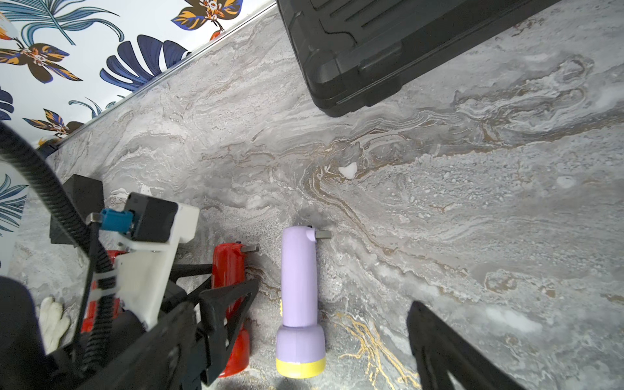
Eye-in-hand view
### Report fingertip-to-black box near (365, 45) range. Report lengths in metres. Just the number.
0.208

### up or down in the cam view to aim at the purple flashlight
down

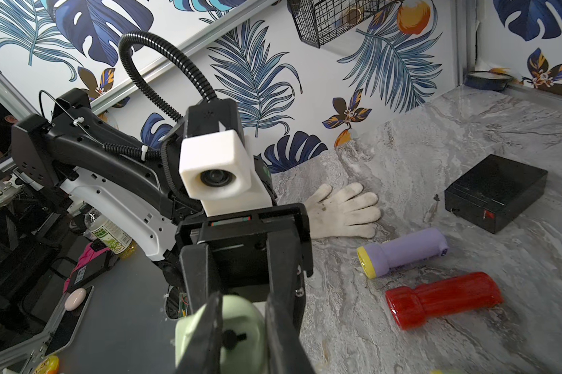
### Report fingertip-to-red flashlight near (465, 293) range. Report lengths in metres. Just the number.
0.347

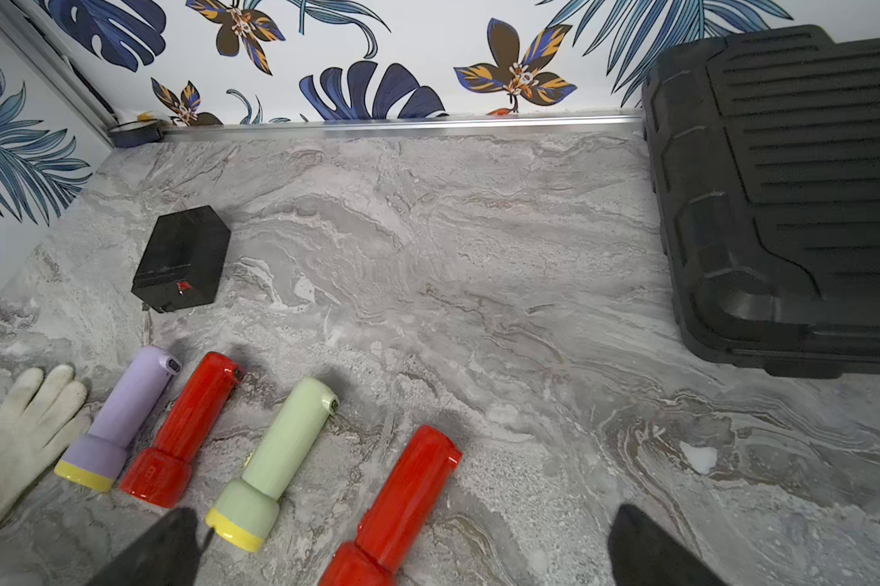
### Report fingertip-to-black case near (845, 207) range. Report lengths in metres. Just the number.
0.339

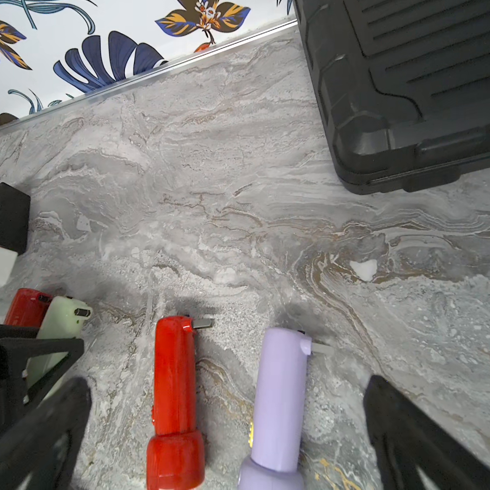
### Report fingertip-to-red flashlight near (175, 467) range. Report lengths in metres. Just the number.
0.178

